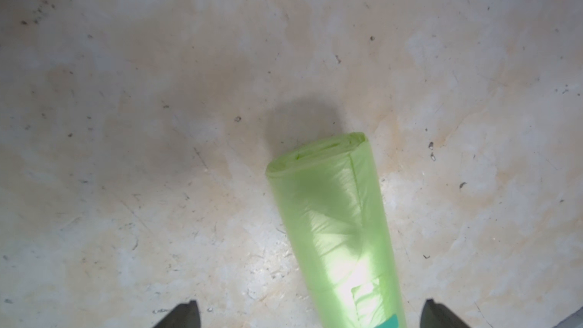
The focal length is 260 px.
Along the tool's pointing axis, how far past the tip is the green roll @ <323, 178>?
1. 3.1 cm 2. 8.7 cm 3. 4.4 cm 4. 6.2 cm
1
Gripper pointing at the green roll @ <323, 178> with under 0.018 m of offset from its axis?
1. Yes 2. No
2
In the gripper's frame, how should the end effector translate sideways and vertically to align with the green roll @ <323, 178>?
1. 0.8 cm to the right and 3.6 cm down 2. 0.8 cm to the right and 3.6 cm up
2
